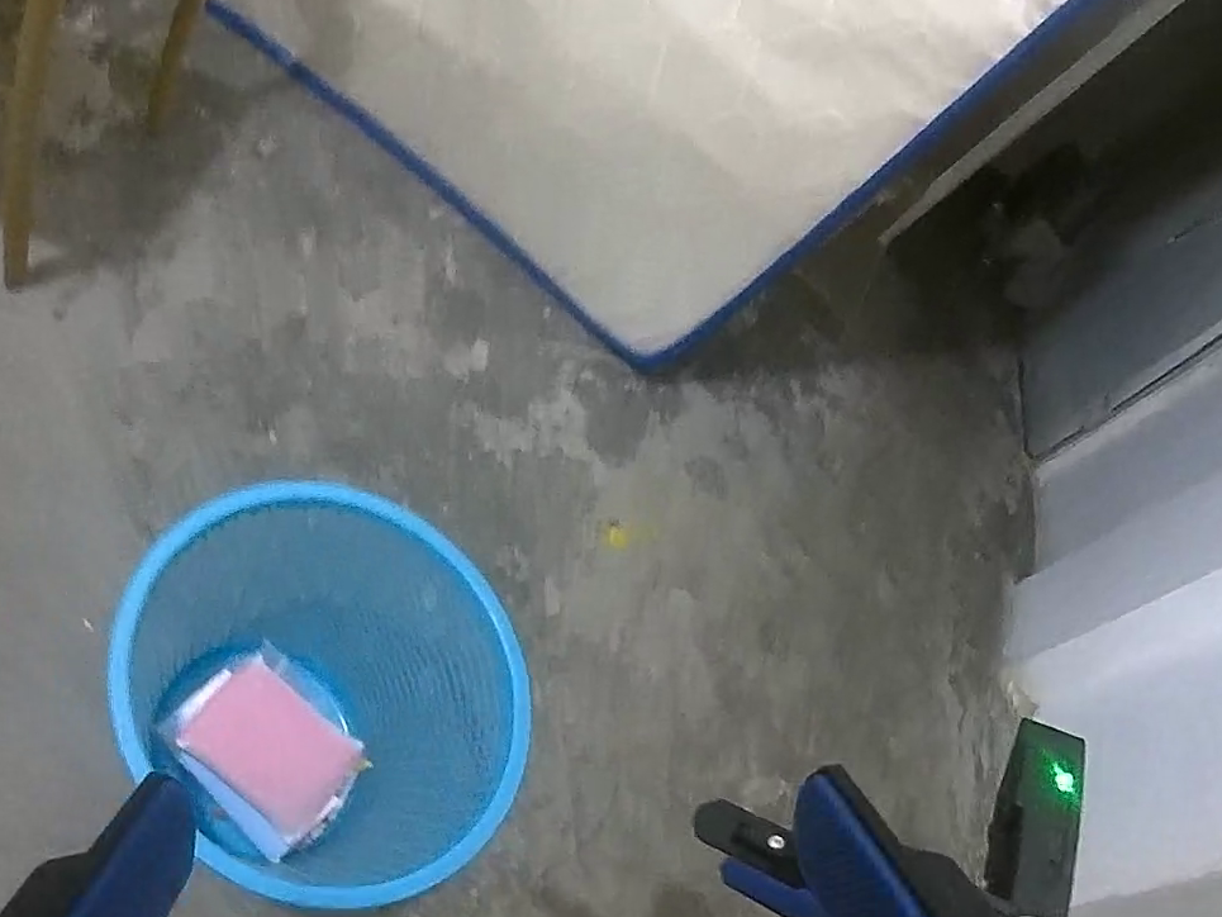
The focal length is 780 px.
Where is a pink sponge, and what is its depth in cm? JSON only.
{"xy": [250, 726], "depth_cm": 50.9}
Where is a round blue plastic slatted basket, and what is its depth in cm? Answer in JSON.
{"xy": [398, 635], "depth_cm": 56.2}
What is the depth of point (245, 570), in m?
0.502
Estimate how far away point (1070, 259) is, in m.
2.598
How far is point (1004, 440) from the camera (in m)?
1.822
